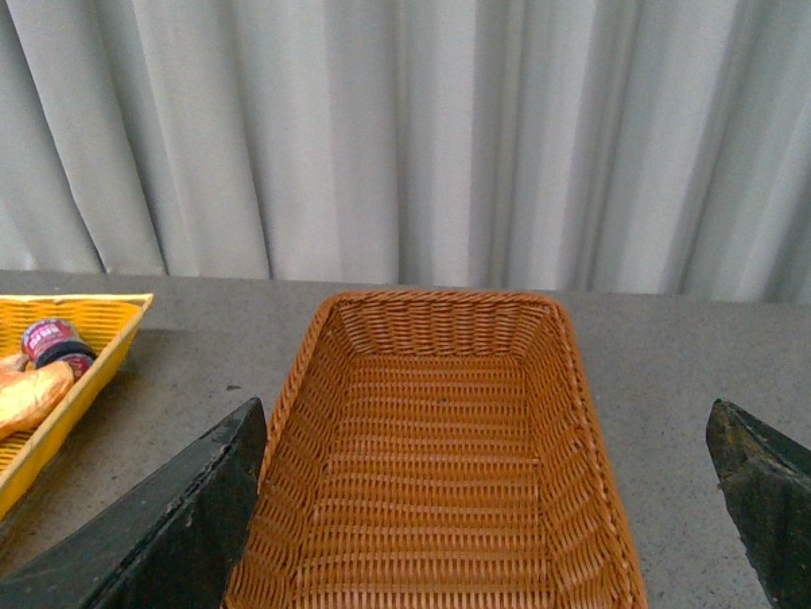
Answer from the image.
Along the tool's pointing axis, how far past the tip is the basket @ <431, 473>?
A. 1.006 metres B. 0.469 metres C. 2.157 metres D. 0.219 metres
D
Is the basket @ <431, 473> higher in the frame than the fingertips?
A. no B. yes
A
